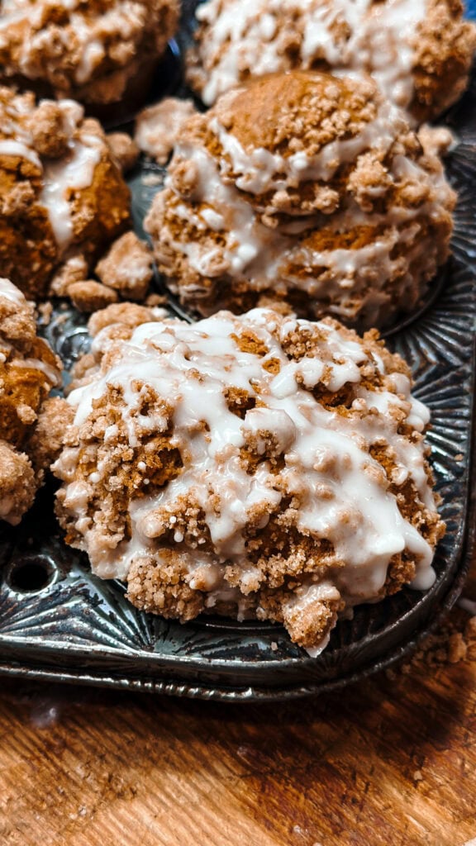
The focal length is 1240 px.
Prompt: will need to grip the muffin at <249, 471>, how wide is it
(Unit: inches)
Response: 3.1 inches.

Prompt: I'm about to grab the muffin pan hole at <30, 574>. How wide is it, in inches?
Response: 0.4 inches.

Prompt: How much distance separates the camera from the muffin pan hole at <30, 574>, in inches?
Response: 11.0 inches.

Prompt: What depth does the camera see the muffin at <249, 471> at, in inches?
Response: 10.2 inches.

